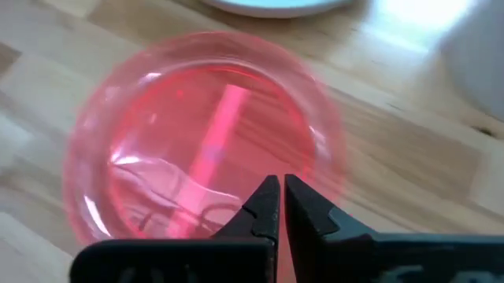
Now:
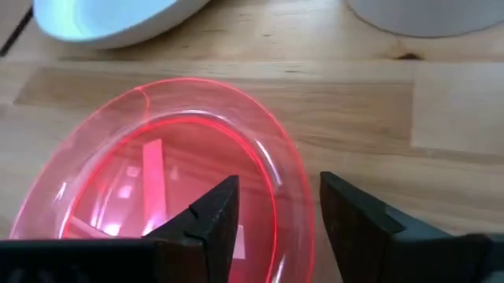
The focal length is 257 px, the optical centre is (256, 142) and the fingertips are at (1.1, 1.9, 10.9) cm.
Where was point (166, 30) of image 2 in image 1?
[289, 17]
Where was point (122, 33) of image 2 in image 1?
[247, 6]
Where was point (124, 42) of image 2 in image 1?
[239, 11]
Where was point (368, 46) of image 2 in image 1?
[455, 109]
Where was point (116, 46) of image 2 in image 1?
[230, 11]
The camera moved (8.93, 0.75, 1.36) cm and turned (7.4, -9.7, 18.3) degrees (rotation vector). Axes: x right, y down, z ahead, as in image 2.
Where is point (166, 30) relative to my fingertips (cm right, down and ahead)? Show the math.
In image 1: (289, 17)
Lens distortion: small
Corrected for the turn = (289, 17) rotated by (-7.4, 9.7, -18.3) degrees = (296, 43)
Disparity in x = 296 - 166 = 130 px
Pixels from centre = 296 - 256 = 40 px
Depth = (focal length * move right - pixels from centre * move ahead) / disparity = (257 * 8.93 - 40 * 1.36) / 130 = (2295.01 - 54.4) / 130 = 2240.61 / 130 = 17.2 cm
Right of the camera = (x - centre x) * depth / focal length = (166 - 256) * 17.2 / 257 = -6.0 cm
Down from the camera = (y - centre y) * depth / focal length = (30 - 142) * 17.2 / 257 = -7.5 cm
From the fingertips = (right, down, depth) - fingertips = (-6.0, -7.5, 17.2) - (1.1, 1.9, 10.9) = (-7.1, -9.4, 6.3) cm
Would the fingertips close on that exact spot? no
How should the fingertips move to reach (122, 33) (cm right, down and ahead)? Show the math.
In image 1: (247, 6)
Lens distortion: small
Corrected for the turn = (247, 6) rotated by (-7.4, 9.7, -18.3) degrees = (254, 48)
Disparity in x = 254 - 122 = 132 px
Pixels from centre = 254 - 256 = -2 px
Depth = (focal length * move right - pixels from centre * move ahead) / disparity = (257 * 8.93 - (-2) * 1.36) / 132 = (2295.01 - (-2.72)) / 132 = 2297.73 / 132 = 17.4 cm
Right of the camera ~ -9.2 cm
Down from the camera ~ -7.5 cm
From the fingertips = (right, down, depth) - fingertips = (-9.2, -7.5, 17.4) - (1.1, 1.9, 10.9) = (-10.3, -9.4, 6.5) cm
Would the fingertips close on that exact spot? no
